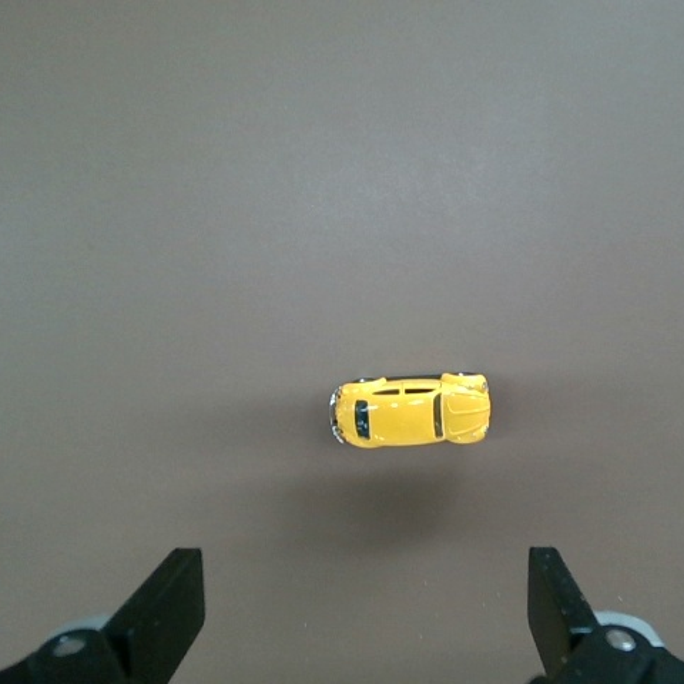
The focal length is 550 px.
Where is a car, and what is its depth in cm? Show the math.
Pixel: (409, 412)
Edge pixels: (331, 414), (491, 407)
Size in the image = sqrt((491 - 331)**2 + (414 - 407)**2) = 160 px
Actual size ~ 10.8 cm
Depth = focal length * actual size / size in the image = 550 * 10.8 / 160 = 37.1 cm
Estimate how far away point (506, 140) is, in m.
0.37
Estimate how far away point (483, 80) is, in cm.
36.6
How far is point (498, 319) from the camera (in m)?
0.39
